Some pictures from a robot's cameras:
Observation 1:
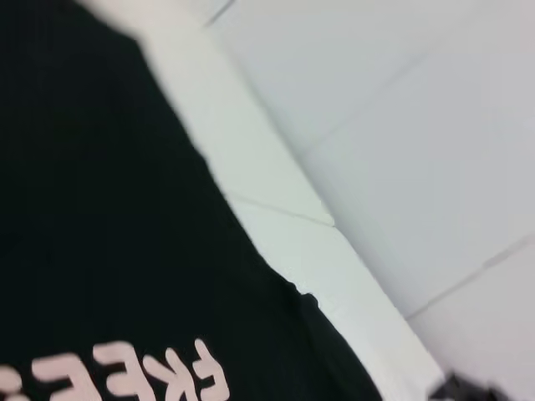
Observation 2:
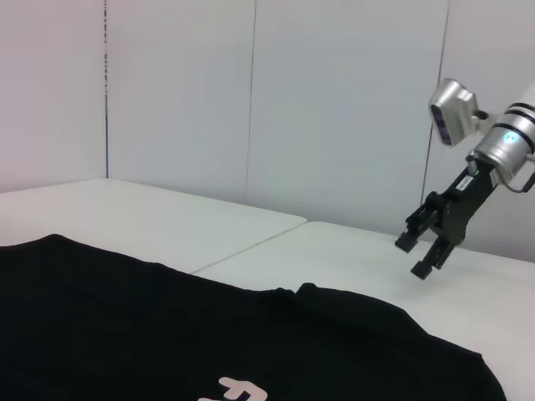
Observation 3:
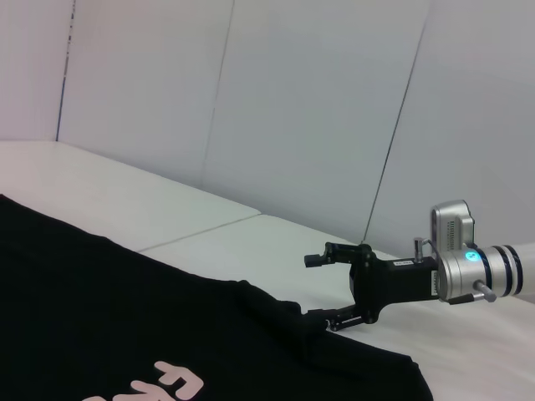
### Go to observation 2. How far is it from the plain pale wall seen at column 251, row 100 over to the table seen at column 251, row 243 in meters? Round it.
Roughly 0.33 m

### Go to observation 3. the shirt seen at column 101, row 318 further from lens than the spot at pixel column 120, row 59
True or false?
False

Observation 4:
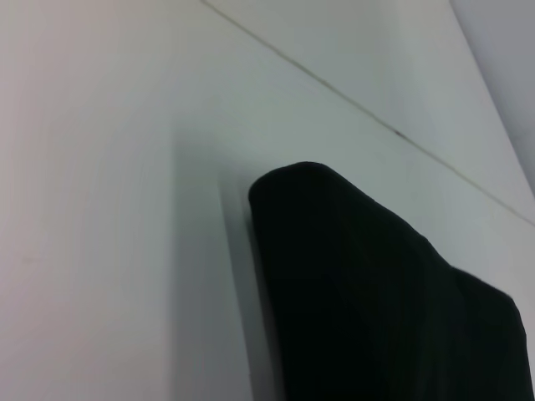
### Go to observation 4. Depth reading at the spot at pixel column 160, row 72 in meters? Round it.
Roughly 0.25 m

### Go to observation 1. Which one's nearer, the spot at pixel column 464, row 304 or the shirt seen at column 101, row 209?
The shirt seen at column 101, row 209

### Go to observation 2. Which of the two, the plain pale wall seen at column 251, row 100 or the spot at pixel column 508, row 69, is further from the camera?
The plain pale wall seen at column 251, row 100

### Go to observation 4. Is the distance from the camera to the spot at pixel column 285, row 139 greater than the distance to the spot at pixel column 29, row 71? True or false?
True

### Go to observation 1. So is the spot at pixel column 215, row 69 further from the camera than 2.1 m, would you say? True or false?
False

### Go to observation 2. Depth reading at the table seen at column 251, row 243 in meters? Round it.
Roughly 0.82 m

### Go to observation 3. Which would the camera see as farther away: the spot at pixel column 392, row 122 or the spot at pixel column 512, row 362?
The spot at pixel column 392, row 122

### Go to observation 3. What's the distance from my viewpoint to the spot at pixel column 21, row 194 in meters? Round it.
Roughly 0.77 m

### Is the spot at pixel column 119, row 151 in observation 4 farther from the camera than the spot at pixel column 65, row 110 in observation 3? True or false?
False

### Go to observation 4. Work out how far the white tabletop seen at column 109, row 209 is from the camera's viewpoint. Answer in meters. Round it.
Roughly 0.19 m

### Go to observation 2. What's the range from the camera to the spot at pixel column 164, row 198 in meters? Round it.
Roughly 1.05 m

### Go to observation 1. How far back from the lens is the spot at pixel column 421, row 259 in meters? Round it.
Roughly 0.85 m

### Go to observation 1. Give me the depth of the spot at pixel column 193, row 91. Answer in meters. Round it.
Roughly 0.75 m

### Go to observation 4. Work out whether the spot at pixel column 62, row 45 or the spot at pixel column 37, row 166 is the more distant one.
The spot at pixel column 62, row 45

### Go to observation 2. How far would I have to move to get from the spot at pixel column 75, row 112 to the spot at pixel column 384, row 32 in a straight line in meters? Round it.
Roughly 0.65 m

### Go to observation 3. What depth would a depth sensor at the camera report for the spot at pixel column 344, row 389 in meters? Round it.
Roughly 0.45 m

